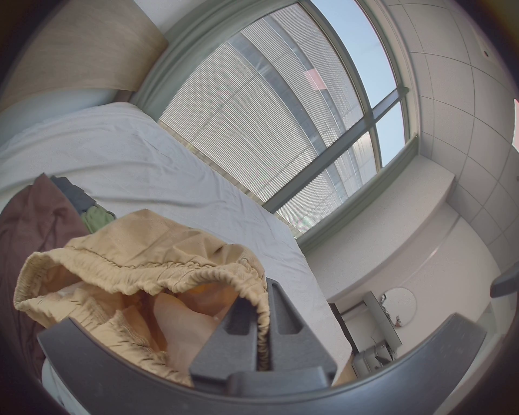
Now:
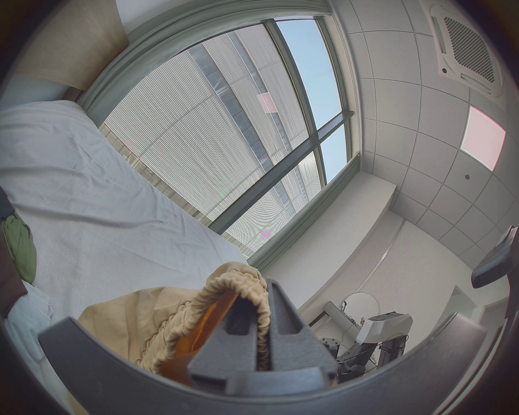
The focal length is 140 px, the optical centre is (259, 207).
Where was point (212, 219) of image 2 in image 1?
[262, 198]
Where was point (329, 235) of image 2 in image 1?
[381, 223]
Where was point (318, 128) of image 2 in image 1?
[372, 106]
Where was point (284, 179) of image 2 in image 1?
[337, 160]
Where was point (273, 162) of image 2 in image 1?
[325, 141]
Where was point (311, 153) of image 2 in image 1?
[366, 133]
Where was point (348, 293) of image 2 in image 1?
[390, 286]
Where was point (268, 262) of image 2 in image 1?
[315, 243]
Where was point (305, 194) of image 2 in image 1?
[358, 175]
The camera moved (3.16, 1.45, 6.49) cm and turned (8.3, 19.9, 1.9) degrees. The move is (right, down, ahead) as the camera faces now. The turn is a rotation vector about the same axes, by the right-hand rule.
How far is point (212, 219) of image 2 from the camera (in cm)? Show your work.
Same point in image 1: (262, 198)
Lens distortion: small
Without the rotation = (262, 198) rotated by (-8.3, -19.9, -1.9) degrees = (212, 219)
Disparity in x = 212 - 212 = 0 px, too small to triangulate
Depth ≈ 144.8 cm
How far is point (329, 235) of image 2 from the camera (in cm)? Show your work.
Same point in image 1: (381, 223)
Lens distortion: too large to triangulate
Depth ≈ 199.0 cm
